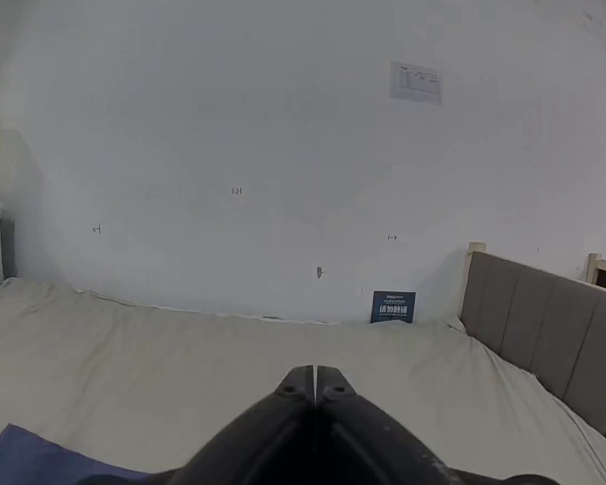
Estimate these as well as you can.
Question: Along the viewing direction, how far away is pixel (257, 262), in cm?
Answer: Approximately 118.7 cm.

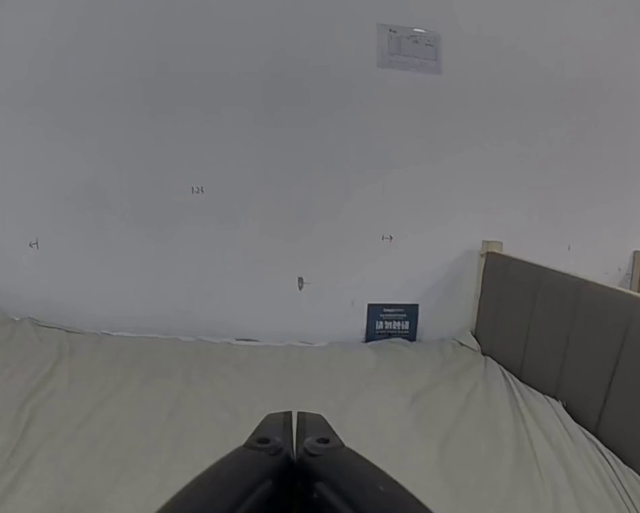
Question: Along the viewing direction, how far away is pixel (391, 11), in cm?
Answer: Approximately 111.1 cm.

